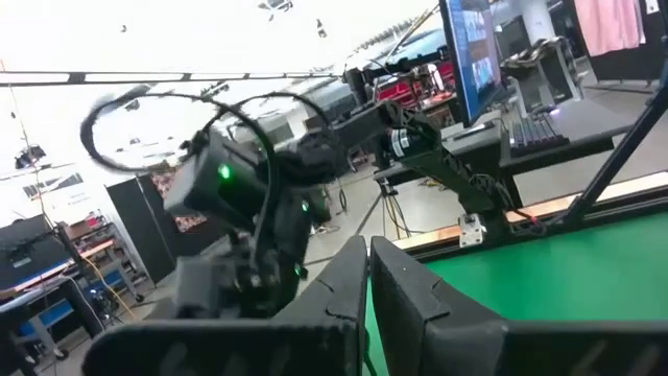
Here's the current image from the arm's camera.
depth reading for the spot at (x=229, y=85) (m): 4.67
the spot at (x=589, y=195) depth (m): 0.65
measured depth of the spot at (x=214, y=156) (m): 0.27
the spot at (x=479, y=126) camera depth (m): 1.32
